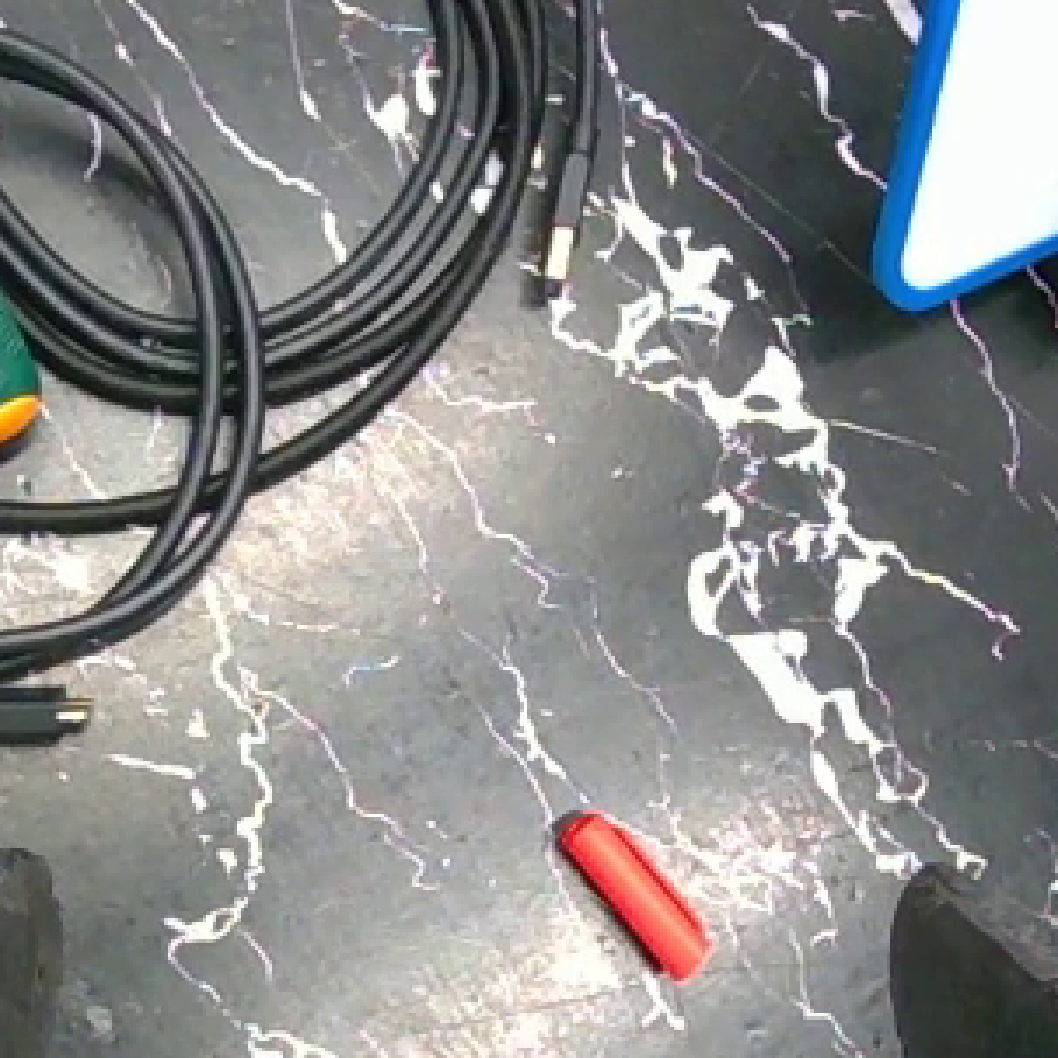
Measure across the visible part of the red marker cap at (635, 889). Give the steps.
True size ≈ 4.5 cm
Opposite edges: (573, 815), (699, 964)
Size in pixels = sqrt((699 - 573)^2 + (964 - 815)^2) = 195 px
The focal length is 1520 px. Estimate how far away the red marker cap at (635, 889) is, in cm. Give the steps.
Distance = focal length * true size / size in pixels = 1520 * 4.5 / 195 = 35.1 cm
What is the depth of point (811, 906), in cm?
36.4
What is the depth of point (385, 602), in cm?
34.1
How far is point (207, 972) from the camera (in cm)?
32.3
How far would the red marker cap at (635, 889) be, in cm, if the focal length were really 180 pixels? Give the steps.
Distance = focal length * true size / size in pixels = 180 * 4.5 / 195 = 4.2 cm
